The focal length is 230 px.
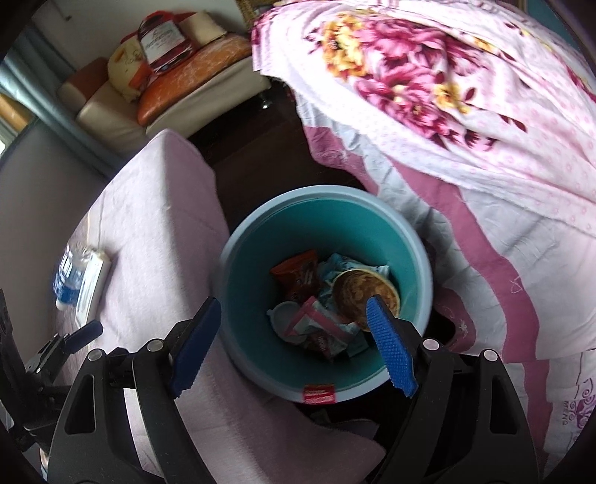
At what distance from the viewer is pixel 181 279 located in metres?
0.209

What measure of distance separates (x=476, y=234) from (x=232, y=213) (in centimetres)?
86.8

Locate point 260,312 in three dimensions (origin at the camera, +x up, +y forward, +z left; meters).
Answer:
(-0.103, 0.316, 0.048)

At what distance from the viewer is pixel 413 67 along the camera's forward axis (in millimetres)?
155

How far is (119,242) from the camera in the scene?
0.889 feet

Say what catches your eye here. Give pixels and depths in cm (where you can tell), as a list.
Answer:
- round teal plastic bin (417, 246): 20.2 cm
- brown-stained round paper cup (365, 294)

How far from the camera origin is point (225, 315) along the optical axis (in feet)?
0.777

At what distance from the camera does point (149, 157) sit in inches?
13.03

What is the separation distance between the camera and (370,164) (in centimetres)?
38.4

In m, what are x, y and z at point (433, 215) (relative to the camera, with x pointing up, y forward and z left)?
(0.034, 0.272, -0.190)

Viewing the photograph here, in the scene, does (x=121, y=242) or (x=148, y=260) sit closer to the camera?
(x=148, y=260)

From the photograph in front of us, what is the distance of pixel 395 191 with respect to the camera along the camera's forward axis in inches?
12.34

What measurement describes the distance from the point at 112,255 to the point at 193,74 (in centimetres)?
91.9

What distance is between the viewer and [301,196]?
0.266 metres

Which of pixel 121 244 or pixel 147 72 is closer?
pixel 121 244

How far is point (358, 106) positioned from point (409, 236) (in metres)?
0.193

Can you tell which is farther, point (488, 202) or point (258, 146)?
point (258, 146)

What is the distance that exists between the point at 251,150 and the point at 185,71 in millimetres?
544
